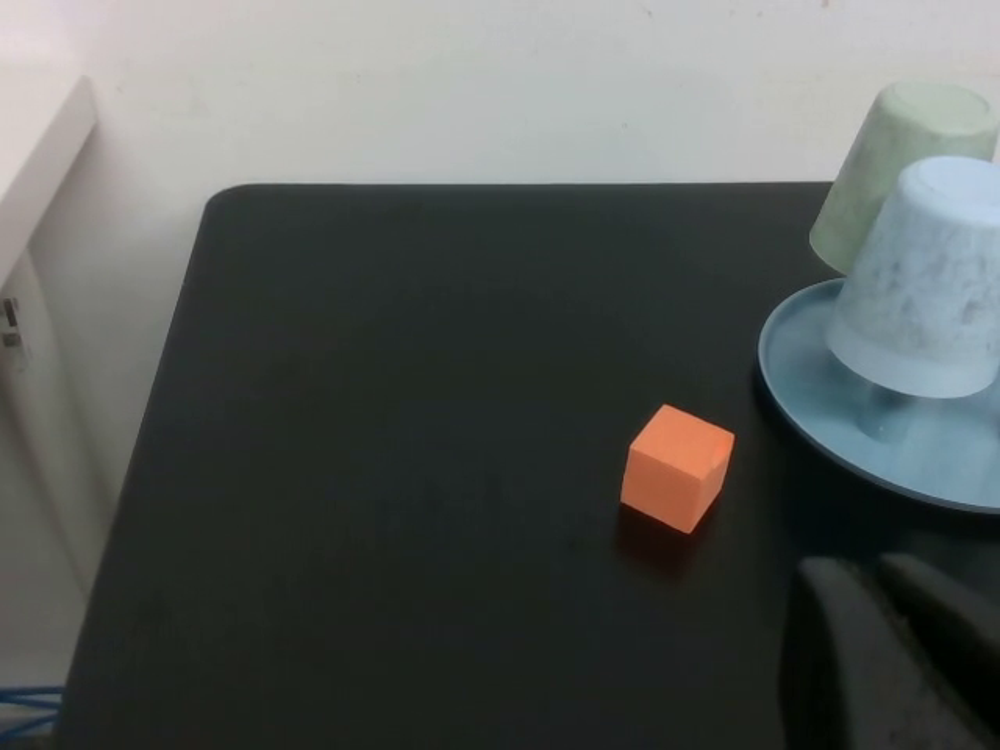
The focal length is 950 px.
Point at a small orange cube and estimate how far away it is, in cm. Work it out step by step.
Location: (680, 466)
Edges: (653, 519), (697, 418)
Span in the image = √((697 − 653)² + (519 − 418)²) = 110 px
Physical span ≈ 5.2 cm
Depth = focal length × physical span ÷ span in the image = 950 × 5.2 ÷ 110 = 44.9 cm
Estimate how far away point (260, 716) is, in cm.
35.9
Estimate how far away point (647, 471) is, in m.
0.436
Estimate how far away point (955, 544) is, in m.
0.440
